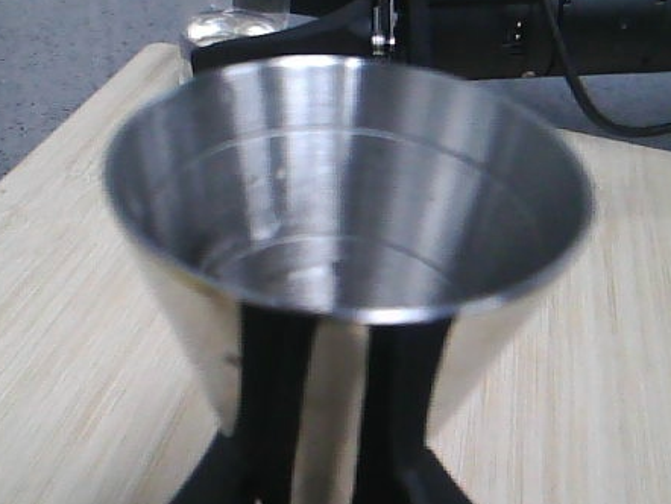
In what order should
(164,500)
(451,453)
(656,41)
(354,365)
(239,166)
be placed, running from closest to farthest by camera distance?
(354,365), (239,166), (164,500), (451,453), (656,41)

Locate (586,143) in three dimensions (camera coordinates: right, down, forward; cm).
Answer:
(11.3, -4.9, 34.1)

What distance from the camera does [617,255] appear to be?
27.8 cm

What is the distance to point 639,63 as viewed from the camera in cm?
30.2

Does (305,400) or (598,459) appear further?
(598,459)

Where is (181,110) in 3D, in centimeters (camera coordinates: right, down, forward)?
(-1.7, -1.6, 8.4)

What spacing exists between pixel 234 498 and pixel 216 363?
0.028 metres

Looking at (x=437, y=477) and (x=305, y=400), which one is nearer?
(x=305, y=400)

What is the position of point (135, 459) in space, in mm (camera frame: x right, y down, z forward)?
(-50, 52, 185)

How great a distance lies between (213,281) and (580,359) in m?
0.199

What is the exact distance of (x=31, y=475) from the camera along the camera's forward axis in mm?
178

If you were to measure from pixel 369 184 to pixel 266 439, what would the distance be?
0.035 m

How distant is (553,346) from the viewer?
0.236m

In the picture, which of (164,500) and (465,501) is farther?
(164,500)

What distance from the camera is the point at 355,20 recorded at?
0.850ft

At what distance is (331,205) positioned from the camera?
0.317ft

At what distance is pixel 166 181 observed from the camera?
0.084m

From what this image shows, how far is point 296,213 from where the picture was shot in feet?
0.317

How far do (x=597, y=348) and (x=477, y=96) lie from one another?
0.568 feet

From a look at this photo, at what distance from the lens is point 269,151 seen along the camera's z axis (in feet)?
0.303

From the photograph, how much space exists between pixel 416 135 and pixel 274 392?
3.9cm

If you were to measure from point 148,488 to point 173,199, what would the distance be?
117 mm

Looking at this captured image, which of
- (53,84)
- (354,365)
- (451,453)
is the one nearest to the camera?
(354,365)
